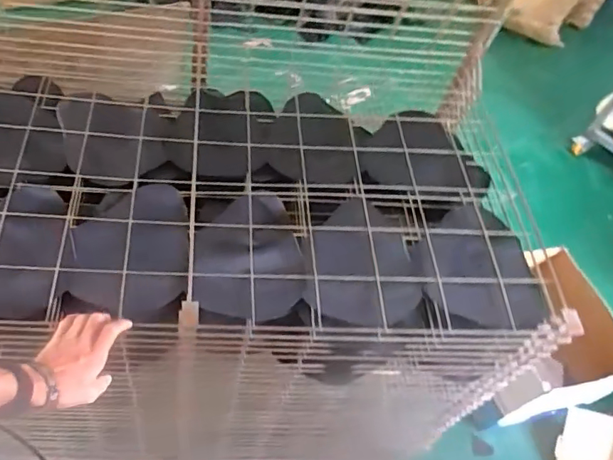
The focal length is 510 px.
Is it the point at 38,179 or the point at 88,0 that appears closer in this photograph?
the point at 38,179

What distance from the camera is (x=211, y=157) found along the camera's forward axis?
3.189ft

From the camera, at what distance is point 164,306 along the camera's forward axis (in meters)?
0.77

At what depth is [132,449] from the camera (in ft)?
3.83

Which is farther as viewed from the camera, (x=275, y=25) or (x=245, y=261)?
(x=275, y=25)

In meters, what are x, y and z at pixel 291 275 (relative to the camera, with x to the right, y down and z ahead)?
(-0.027, 0.076, 0.811)

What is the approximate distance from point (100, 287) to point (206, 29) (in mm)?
642

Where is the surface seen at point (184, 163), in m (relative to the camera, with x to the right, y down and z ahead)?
(-0.234, -0.123, 0.965)

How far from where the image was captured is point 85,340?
0.64m

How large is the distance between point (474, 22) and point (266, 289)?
77.2 centimetres

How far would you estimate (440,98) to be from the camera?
1296mm

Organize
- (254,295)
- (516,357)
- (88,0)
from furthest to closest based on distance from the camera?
(88,0) → (516,357) → (254,295)

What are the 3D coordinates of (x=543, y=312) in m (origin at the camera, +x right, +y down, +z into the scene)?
(0.385, 0.143, 0.892)

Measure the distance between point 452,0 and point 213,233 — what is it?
70.4 centimetres

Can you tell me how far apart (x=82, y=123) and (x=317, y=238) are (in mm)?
517

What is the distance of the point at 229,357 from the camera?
32.42 inches

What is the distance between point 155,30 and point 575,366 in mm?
1698

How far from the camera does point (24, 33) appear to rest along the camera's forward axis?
1.09m

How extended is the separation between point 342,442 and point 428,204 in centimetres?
59.7

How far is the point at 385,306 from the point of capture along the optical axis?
827mm

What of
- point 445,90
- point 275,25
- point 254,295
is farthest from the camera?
point 445,90

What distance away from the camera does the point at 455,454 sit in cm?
162.4

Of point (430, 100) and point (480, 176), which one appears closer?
point (480, 176)
